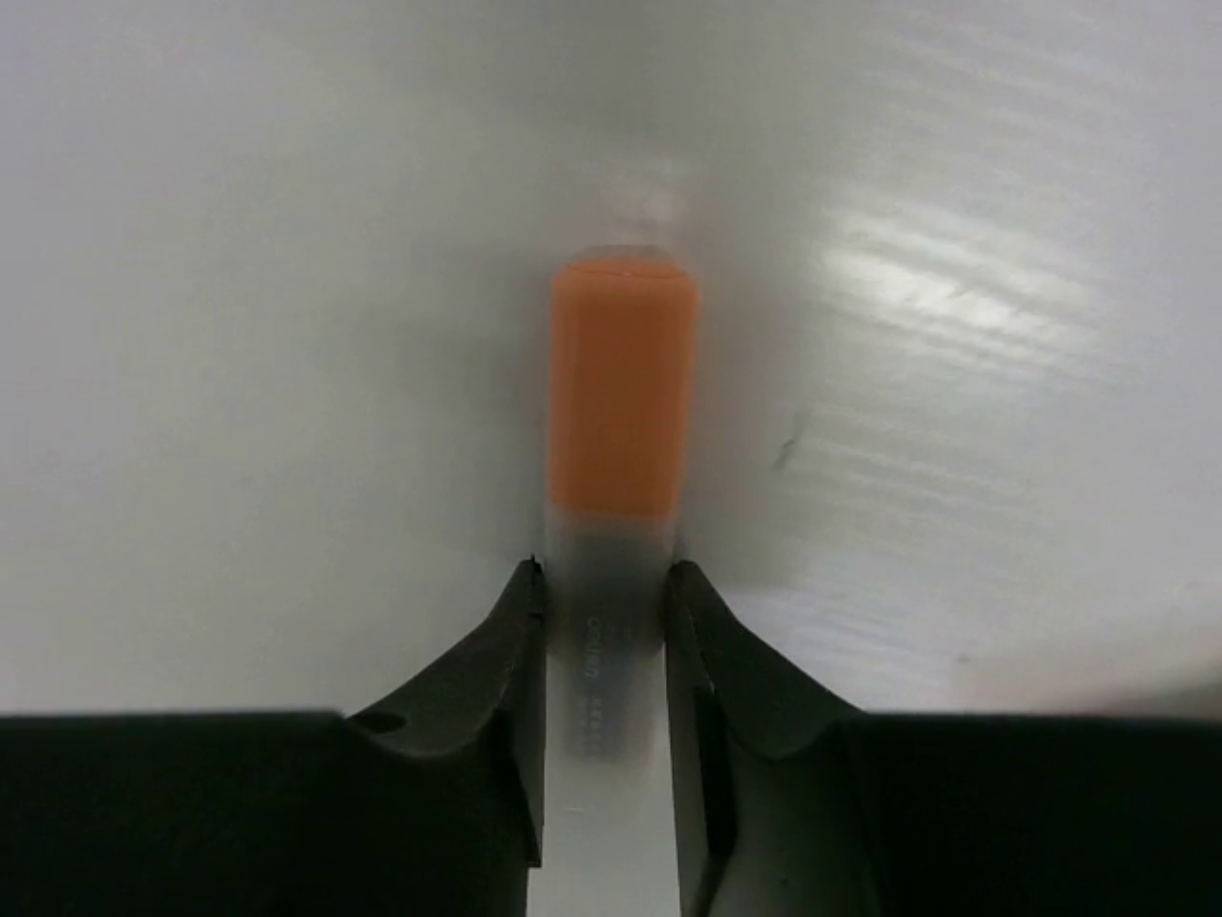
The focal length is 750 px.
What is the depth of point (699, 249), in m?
0.127
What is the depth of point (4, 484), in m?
0.160
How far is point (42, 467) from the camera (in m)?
0.158
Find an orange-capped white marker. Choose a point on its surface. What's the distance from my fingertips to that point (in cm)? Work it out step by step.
Where the fingertips would meet: at (610, 577), depth ≈ 14.9 cm
Orange-capped white marker: at (625, 306), depth ≈ 11.4 cm
Forward = object depth − fingertip depth = 11.4 − 14.9 = -3.5 cm
Right of the fingertips ≈ 0.3 cm
Down from the fingertips ≈ -4.6 cm
Straight-line distance = √(forward² + right² + down²) = √((-3.5)² + 0.3² + (-4.6)²) = 5.8 cm
